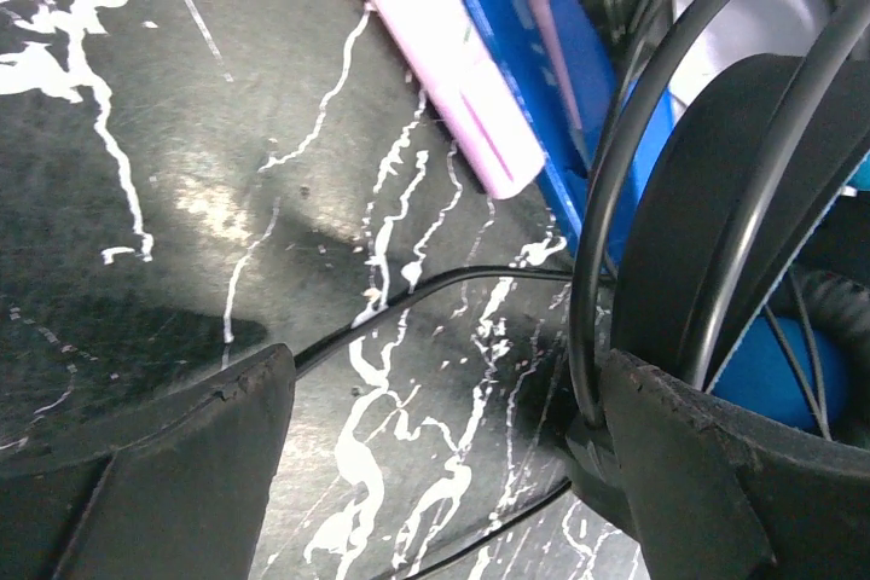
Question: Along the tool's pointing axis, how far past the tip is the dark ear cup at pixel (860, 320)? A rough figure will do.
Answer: 3 cm

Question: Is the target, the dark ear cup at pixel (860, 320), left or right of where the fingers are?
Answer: right

